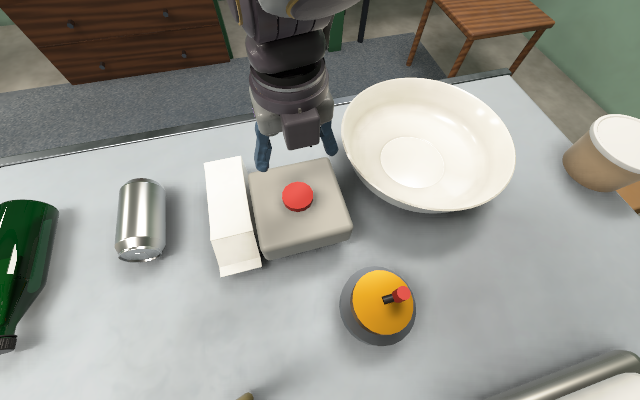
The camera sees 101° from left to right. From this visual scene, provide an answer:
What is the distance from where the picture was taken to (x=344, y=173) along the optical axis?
49.3 centimetres

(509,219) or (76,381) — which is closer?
(76,381)

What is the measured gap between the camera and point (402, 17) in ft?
7.564

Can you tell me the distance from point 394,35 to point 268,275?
2.348 meters

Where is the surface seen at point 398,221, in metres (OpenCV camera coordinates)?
(0.132, 0.036, 0.449)

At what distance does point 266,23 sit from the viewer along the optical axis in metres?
0.160

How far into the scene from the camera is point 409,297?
0.310m

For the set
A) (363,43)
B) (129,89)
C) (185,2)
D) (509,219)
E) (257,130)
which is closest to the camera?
(257,130)

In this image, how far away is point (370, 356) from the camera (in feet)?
1.165

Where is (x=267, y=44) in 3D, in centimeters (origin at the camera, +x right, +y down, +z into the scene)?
(-3.8, -11.1, 19.1)

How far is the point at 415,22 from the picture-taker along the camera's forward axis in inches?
89.49

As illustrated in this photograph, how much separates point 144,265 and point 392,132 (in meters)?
0.486

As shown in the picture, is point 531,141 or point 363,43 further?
point 363,43

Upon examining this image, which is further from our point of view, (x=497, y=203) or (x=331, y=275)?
(x=497, y=203)

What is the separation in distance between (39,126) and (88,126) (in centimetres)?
28.9

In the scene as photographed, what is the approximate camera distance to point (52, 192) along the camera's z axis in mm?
462

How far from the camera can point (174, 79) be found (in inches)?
72.31

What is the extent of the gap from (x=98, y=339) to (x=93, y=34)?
198.2cm

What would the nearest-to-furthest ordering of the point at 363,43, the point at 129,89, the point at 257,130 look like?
the point at 257,130 < the point at 129,89 < the point at 363,43

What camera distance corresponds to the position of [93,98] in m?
1.734

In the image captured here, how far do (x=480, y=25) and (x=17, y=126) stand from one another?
8.831ft

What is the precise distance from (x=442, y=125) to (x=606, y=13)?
2.213 m

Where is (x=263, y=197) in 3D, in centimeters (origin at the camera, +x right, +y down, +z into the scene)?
(-8.1, -0.4, 38.1)
